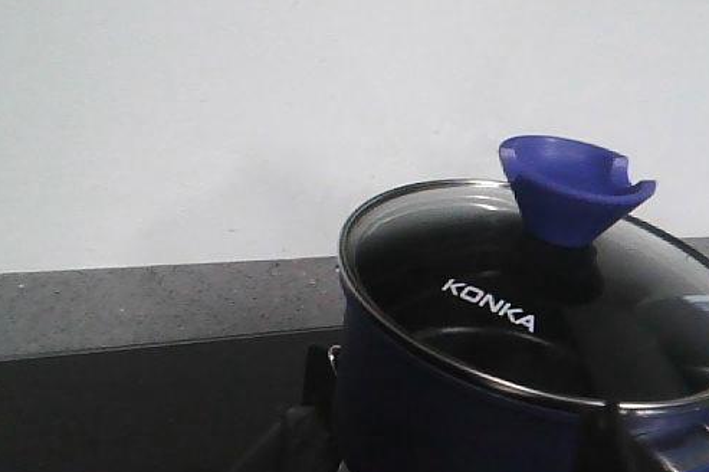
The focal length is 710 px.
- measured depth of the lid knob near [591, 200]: 23.7 centimetres.
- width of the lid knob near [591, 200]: 4.4 centimetres.
